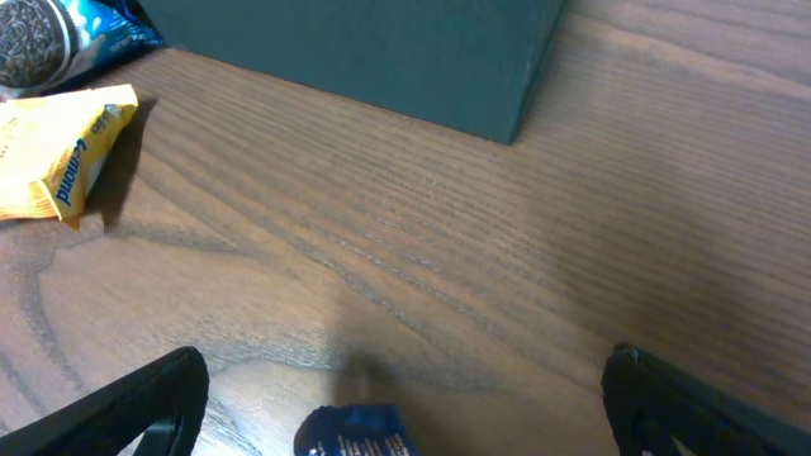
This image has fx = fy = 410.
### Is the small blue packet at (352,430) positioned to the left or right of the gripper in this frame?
left

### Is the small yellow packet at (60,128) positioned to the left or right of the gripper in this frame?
left

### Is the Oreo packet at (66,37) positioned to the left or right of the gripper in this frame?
left

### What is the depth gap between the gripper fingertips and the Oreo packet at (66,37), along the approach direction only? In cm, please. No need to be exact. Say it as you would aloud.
fifteen centimetres

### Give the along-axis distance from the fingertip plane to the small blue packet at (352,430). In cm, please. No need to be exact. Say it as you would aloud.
one centimetre

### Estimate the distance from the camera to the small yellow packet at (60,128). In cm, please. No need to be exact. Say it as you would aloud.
eighteen centimetres

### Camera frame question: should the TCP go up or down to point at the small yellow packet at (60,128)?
up

